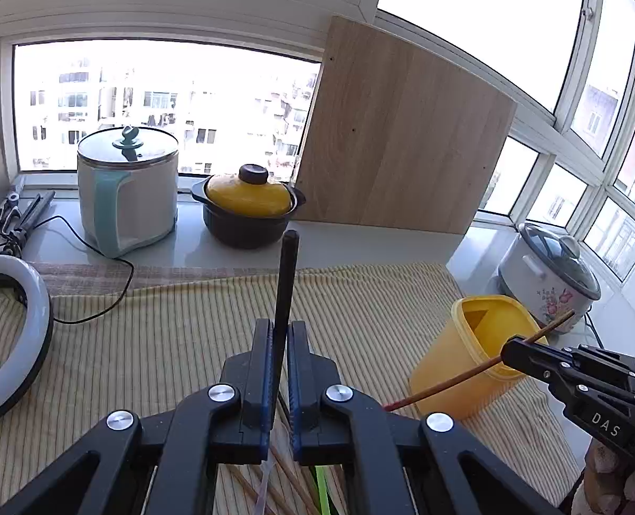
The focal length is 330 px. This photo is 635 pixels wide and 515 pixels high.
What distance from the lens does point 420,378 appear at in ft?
1.239

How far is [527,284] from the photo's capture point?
0.595 m

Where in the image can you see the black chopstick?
(288, 278)

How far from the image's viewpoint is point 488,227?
101.4 centimetres

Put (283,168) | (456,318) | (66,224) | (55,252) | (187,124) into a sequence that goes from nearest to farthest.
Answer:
(456,318), (55,252), (66,224), (187,124), (283,168)

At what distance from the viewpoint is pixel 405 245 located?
722mm

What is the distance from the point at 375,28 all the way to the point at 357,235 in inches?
16.57

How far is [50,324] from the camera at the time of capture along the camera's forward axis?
26.0cm

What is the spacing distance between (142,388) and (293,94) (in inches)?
22.89

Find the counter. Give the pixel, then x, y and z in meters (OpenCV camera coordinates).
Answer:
[171, 336], at (-0.173, 0.097, 0.356)

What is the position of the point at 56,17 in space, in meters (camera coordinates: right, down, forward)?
(-0.408, -0.394, 0.283)

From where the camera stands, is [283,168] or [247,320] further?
[283,168]

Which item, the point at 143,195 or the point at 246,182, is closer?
the point at 143,195

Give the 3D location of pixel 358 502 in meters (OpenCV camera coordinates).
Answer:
(0.009, 0.043, 0.045)

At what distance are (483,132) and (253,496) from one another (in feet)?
2.765

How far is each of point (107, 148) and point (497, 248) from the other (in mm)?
1019

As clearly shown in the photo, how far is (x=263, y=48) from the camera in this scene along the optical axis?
1.634 feet

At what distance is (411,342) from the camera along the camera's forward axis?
0.471 meters

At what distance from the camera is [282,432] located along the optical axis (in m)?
0.307
